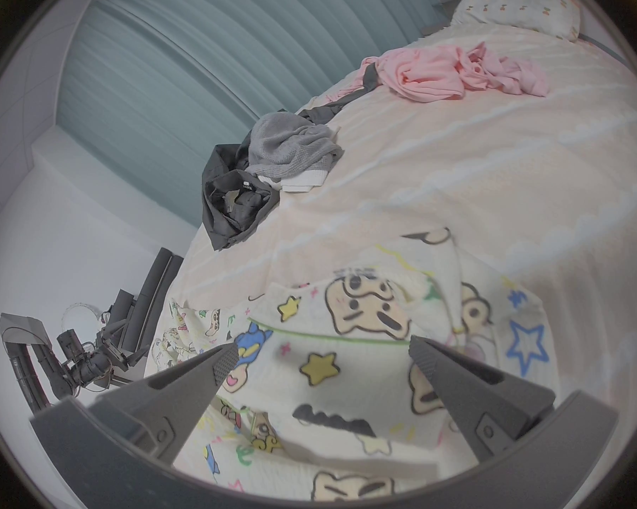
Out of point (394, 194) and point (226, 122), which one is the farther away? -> point (226, 122)
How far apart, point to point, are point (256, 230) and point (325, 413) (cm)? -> 28 cm
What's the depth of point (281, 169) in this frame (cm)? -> 26 cm
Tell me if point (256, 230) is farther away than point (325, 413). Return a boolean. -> true
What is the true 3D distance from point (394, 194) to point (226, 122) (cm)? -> 165 cm
